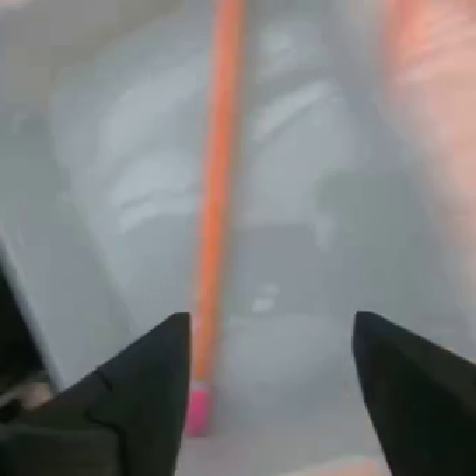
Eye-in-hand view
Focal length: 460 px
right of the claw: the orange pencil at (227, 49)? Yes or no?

no

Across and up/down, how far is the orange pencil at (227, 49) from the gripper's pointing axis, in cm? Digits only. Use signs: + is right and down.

(-1.3, -7.2)

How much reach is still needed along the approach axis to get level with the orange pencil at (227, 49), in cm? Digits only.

10.6

